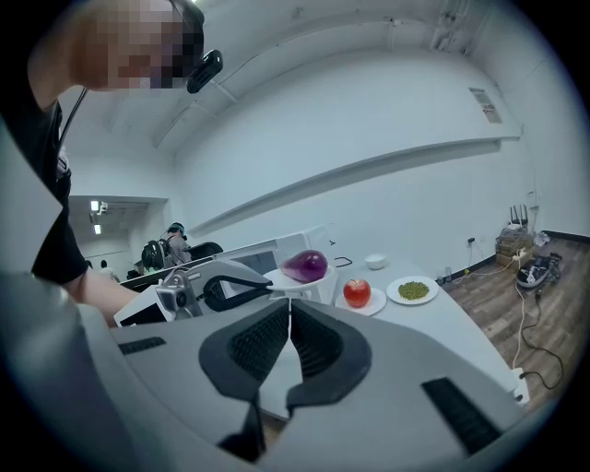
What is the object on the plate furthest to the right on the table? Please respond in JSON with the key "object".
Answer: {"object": "small green pieces of food"}
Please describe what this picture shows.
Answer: A wide-angle view past a dark gripper shows a white table with food items on dishes in a white-walled room, with a person leaning in at the left.
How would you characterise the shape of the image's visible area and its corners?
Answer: Circular fisheye view with dark corners
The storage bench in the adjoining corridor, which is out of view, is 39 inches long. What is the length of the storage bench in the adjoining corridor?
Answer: The storage bench is 39 inches long.
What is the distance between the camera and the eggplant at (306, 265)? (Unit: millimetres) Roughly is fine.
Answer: Roughly 172 mm from the viewpoint.
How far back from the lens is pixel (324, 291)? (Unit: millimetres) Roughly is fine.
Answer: 365 mm.
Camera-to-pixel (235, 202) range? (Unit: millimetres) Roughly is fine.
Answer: 1659 mm from the camera.
